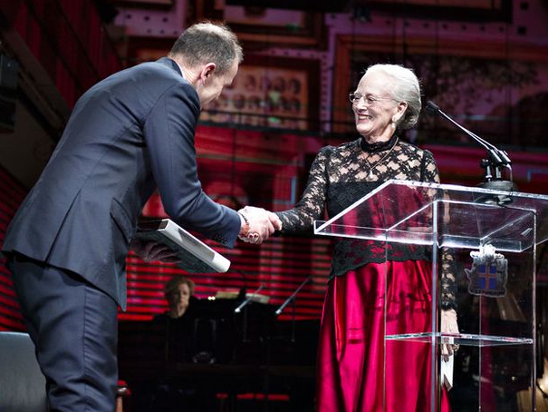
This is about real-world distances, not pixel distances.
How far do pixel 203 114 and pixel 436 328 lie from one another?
7.56m

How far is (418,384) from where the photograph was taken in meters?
2.67

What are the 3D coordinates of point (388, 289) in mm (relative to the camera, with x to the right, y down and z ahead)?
(328, 241, 2611)

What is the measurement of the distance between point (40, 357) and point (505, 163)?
137 centimetres

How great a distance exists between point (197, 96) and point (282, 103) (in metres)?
7.77

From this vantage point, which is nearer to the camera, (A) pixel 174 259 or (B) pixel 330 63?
(A) pixel 174 259

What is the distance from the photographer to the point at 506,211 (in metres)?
2.35

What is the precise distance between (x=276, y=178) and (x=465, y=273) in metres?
7.10

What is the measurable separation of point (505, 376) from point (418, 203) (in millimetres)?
507

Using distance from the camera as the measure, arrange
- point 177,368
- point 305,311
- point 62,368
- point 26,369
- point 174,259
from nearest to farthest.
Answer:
point 62,368
point 174,259
point 26,369
point 177,368
point 305,311

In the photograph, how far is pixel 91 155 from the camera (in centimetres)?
206

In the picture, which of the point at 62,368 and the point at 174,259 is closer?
the point at 62,368

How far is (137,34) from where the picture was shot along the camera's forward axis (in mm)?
9852

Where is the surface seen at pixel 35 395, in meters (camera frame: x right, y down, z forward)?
(-1.12, 0.89, 4.27)

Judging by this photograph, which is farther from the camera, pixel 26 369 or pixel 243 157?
pixel 243 157

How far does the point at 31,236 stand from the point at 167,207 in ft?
1.07

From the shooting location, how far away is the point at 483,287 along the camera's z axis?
237 centimetres

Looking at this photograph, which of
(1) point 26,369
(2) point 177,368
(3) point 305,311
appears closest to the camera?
(1) point 26,369

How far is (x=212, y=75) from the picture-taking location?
2.37 meters

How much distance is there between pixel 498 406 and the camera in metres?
2.33

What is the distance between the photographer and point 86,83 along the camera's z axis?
725cm

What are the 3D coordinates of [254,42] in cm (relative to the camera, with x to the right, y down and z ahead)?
(-22, -180, 1003)

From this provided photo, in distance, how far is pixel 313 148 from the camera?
9553 millimetres
